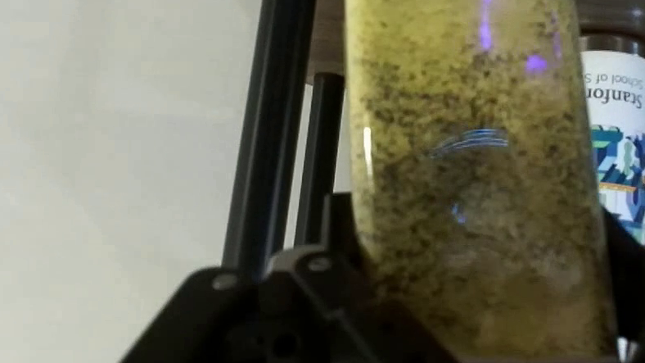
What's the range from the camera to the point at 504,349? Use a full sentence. The point at 504,349 lies at roughly 5.1 in from the camera.
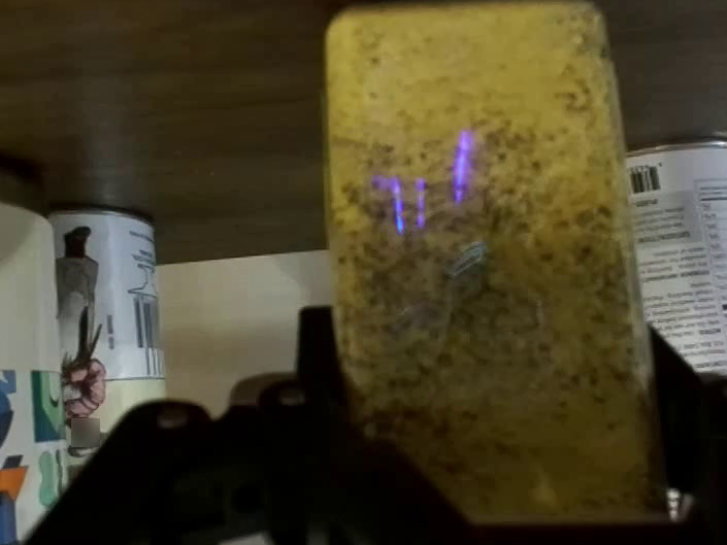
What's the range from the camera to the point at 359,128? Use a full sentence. The point at 359,128 lies at roughly 5.5 in from the camera.
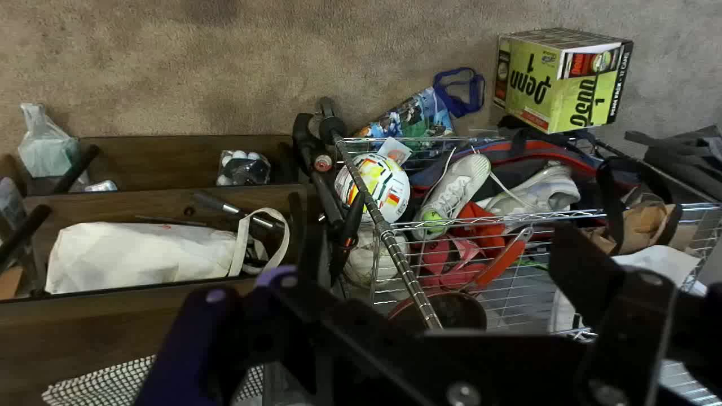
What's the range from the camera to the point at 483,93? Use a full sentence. The point at 483,93 lies at roughly 59.9 in from the camera.
